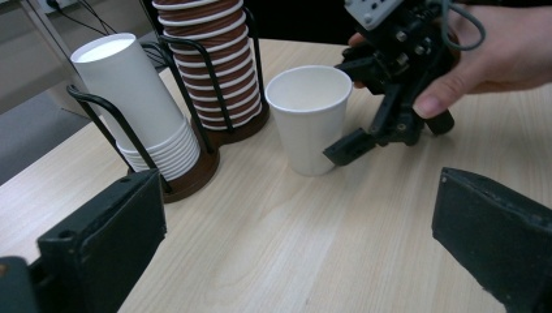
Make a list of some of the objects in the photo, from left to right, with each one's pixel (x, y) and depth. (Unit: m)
1. white paper cup: [116, 68]; 0.223 m
2. black wire cup holder: [210, 142]; 0.317 m
3. white paper cup: [307, 103]; 0.286 m

